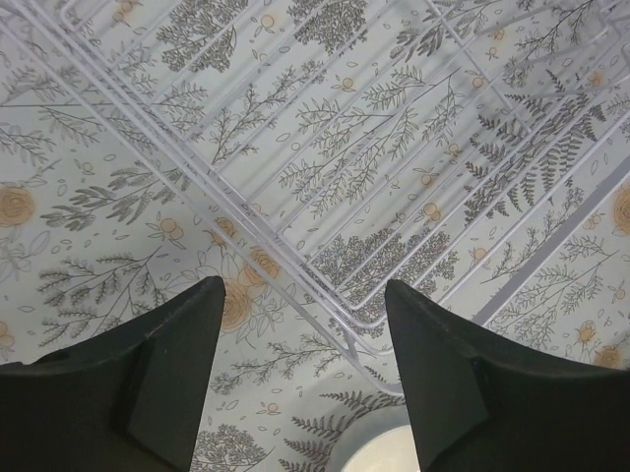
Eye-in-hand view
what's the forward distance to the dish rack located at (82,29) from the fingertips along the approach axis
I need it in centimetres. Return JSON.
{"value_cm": 19.1}
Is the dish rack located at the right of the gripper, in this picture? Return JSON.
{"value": false}
